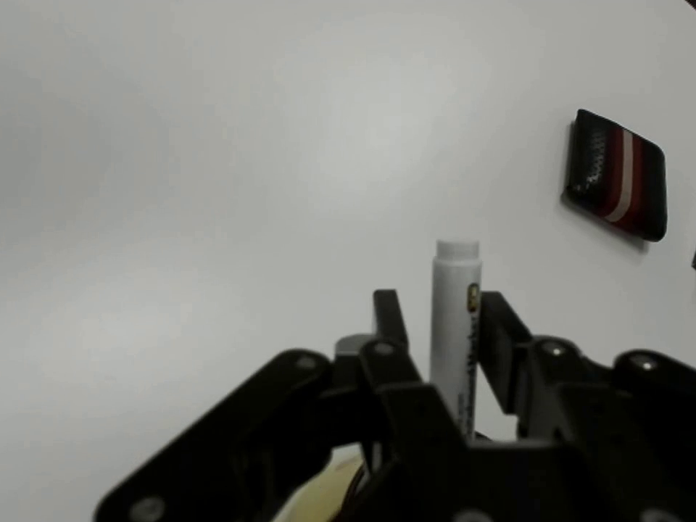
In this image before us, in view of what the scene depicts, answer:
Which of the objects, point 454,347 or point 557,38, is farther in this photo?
point 557,38

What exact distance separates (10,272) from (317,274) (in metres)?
0.16

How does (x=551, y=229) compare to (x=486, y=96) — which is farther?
(x=486, y=96)

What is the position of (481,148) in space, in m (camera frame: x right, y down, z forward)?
(0.106, -0.090, 0.427)

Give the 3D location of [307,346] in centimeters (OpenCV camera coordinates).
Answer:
(-2.3, 4.8, 29.9)

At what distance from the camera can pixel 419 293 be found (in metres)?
0.34

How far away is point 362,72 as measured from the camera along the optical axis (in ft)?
1.34

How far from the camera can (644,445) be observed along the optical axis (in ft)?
0.29

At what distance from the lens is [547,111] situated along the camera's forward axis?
0.48 meters

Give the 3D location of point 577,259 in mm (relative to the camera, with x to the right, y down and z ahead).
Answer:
(179, -1, 416)

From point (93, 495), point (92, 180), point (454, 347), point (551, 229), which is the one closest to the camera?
point (454, 347)

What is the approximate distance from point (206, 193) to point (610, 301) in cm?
31.0

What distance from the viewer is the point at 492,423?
32.4 centimetres

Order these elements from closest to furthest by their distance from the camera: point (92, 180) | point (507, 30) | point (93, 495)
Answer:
point (93, 495), point (92, 180), point (507, 30)

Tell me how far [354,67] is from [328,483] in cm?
30.3

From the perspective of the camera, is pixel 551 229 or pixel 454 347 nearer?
pixel 454 347

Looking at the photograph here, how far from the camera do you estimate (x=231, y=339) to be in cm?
28.5

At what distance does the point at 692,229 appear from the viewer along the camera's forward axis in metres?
0.49

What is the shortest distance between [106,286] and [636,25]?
641 millimetres

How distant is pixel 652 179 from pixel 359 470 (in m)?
0.39

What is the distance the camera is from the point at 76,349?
0.834 feet

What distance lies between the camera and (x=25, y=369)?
0.24 meters

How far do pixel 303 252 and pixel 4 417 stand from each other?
170mm
